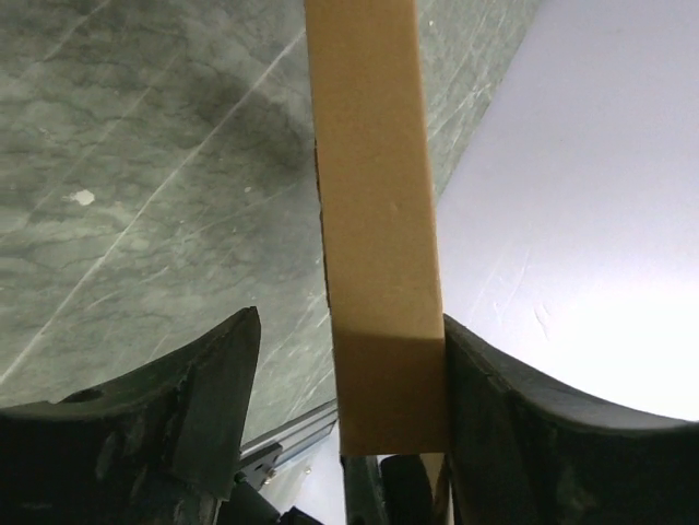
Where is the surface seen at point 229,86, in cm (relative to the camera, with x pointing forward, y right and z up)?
(21.4, -6.0, 9.0)

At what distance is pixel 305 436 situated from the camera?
0.611 m

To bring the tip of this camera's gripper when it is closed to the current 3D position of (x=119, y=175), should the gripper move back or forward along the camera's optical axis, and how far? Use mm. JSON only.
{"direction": "forward", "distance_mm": 38}

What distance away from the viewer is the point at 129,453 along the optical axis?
63 millimetres

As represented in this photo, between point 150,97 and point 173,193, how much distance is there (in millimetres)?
49

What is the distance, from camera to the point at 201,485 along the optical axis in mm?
93

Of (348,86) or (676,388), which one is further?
(676,388)

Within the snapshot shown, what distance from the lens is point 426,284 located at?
115 mm

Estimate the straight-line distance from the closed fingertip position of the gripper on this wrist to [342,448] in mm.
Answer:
45

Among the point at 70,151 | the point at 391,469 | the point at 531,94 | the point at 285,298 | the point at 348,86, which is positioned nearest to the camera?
the point at 348,86

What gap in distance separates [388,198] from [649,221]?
57.3cm

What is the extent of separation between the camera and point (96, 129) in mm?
170

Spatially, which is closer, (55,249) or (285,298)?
(55,249)

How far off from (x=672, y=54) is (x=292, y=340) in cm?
60.3

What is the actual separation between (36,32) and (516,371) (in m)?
0.177

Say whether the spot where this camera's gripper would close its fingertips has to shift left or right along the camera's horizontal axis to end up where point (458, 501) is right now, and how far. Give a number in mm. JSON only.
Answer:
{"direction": "right", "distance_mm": 27}

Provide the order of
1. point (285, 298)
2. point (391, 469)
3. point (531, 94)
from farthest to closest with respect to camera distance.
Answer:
1. point (531, 94)
2. point (285, 298)
3. point (391, 469)

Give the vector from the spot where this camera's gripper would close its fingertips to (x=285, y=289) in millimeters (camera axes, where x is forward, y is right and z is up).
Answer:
(211, -54, -1)

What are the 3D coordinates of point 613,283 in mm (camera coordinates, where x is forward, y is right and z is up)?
(556, 347, -24)

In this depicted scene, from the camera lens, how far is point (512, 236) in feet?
2.000

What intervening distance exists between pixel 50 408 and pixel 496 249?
613 mm

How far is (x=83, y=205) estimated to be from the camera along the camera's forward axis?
0.180 meters

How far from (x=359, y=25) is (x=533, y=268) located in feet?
1.804

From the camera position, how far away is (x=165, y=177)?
208 mm

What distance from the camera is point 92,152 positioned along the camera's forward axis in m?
0.173

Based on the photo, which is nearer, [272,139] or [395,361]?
[395,361]

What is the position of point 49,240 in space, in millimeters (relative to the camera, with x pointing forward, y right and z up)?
(175, -124, 10)
